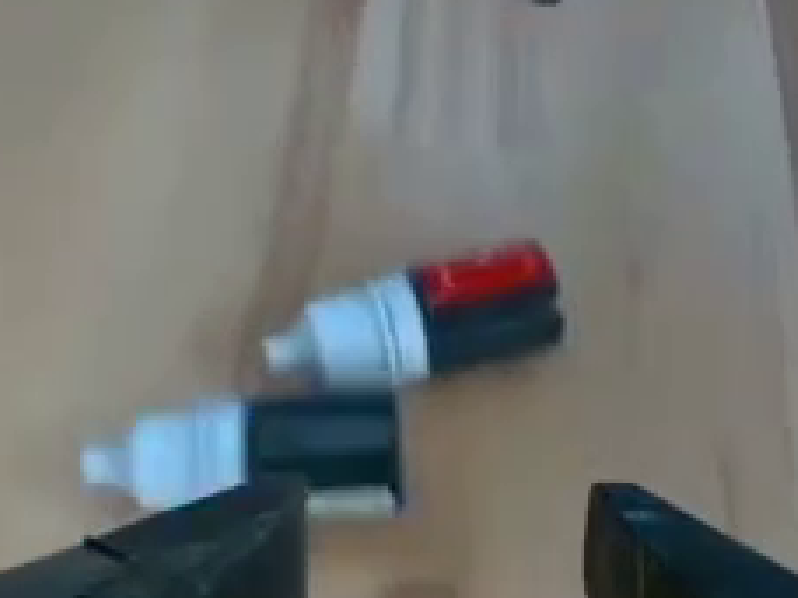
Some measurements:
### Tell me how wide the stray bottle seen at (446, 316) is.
1.7 cm.

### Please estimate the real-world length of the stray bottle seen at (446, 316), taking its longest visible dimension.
4.8 cm.

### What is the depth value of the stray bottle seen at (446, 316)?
17.8 cm.

